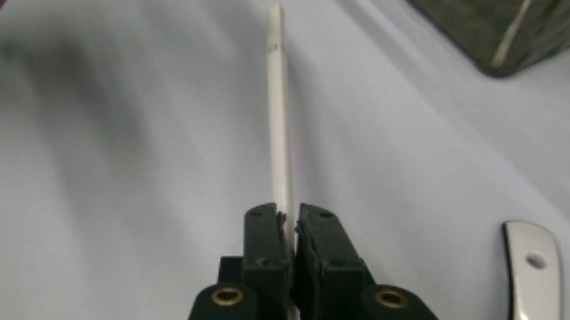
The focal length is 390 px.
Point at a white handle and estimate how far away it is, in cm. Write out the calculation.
Position in the image: (531, 287)
Edges: (510, 294), (560, 294)
Size in the image = 560 - 510 = 50 px
Real size ≈ 1.5 cm
Distance from the camera = focal length × real size / size in the image = 390 × 1.5 / 50 = 11.7 cm
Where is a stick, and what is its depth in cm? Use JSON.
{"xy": [277, 109], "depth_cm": 12.6}
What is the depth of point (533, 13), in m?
0.149
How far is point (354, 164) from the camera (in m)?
0.166
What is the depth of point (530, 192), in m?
0.150
